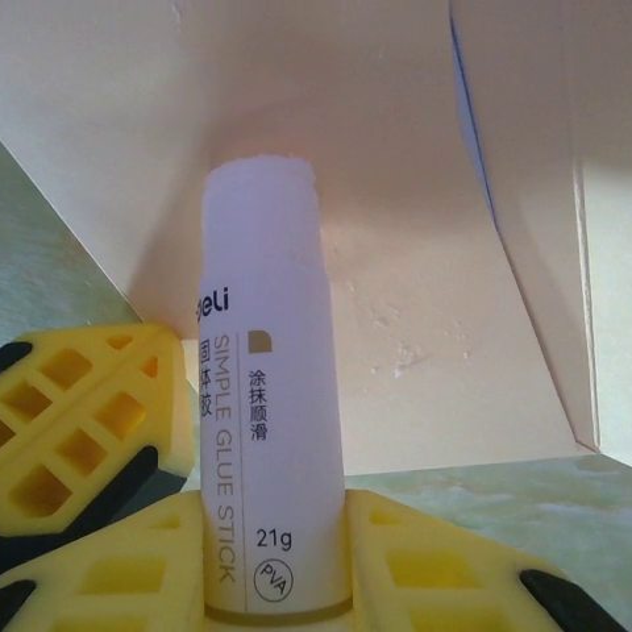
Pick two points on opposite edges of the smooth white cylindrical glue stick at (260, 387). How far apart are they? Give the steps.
Physical span: about 2.4 cm
Edge pixels: (200, 391), (336, 384)
Span in the image = sqrt((336 - 200)^2 + (391 - 384)^2) = 136 px
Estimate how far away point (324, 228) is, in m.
0.113
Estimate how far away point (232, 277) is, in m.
0.089
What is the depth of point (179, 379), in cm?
13.4
